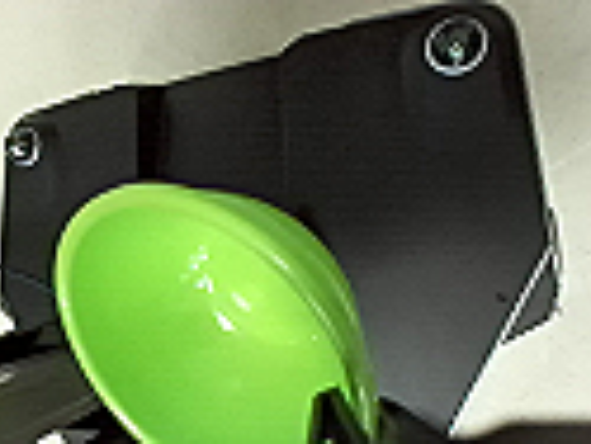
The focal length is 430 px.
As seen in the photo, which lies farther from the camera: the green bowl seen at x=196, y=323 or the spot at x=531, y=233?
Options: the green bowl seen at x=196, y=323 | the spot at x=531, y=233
the spot at x=531, y=233
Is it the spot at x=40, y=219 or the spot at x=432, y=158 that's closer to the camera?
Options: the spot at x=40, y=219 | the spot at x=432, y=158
the spot at x=432, y=158
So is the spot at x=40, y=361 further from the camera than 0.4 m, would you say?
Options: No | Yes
No
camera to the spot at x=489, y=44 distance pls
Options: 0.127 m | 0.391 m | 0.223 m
0.391 m
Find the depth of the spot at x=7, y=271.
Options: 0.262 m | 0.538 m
0.538 m
